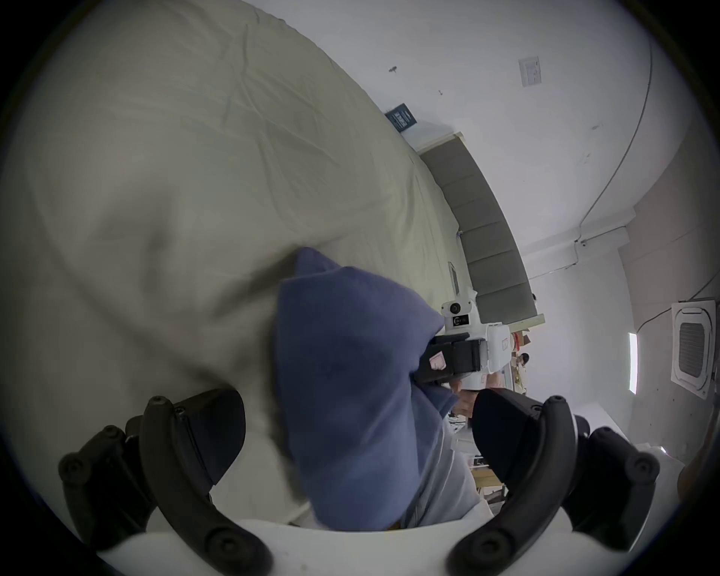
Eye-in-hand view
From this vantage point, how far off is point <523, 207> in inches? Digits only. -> 62.3
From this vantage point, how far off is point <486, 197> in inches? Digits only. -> 36.4
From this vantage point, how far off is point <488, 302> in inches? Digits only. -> 34.6
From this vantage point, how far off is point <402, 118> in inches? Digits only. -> 37.4
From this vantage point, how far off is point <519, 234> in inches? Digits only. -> 69.6
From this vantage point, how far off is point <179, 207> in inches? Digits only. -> 3.1
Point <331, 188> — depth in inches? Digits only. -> 8.2
